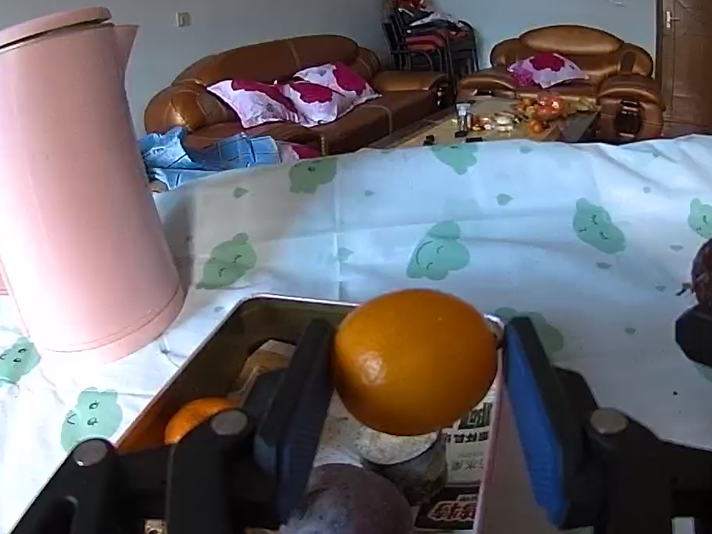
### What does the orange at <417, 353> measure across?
1.5 inches

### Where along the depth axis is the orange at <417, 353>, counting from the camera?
3.9 inches

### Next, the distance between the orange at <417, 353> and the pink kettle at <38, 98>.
10.4 inches

